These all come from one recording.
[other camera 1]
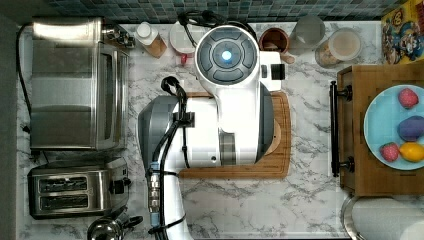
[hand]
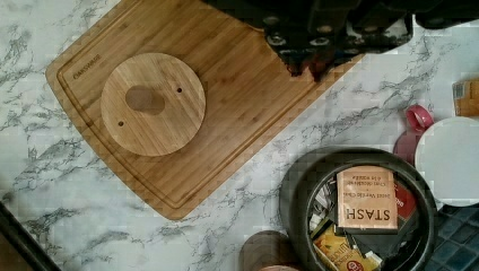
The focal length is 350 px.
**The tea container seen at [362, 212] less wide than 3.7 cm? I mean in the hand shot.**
nope

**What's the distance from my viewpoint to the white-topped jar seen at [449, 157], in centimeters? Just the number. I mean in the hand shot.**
43.2

